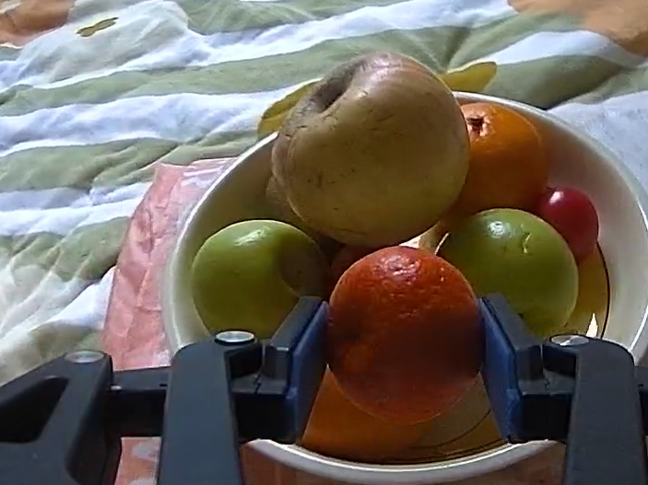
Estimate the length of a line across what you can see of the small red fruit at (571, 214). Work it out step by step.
Physical size ~ 3.1 cm
Edge pixels: (550, 189), (597, 245)
Size in pixels = sqrt((597 - 550)**2 + (245 - 189)**2) = 73 px
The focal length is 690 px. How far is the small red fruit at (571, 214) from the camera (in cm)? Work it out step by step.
Distance from the camera = focal length * physical size / size in pixels = 690 * 3.1 / 73 = 29.3 cm
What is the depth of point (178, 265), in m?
0.270
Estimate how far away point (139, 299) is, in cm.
29.0
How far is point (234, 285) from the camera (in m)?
0.241
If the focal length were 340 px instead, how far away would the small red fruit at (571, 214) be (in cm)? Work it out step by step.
Distance from the camera = focal length * physical size / size in pixels = 340 * 3.1 / 73 = 14.4 cm
